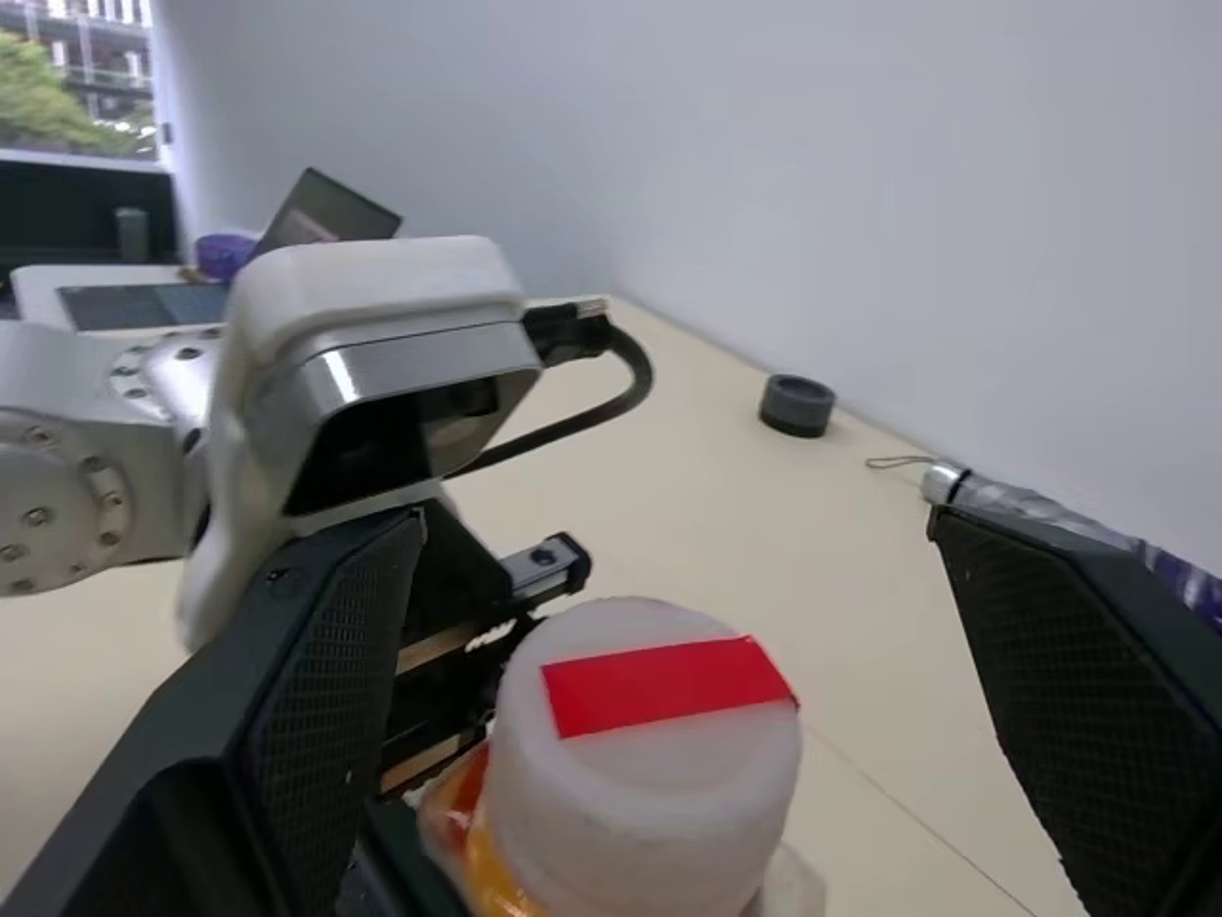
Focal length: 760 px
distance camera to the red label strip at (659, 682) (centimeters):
11
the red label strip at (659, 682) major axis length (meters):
0.03
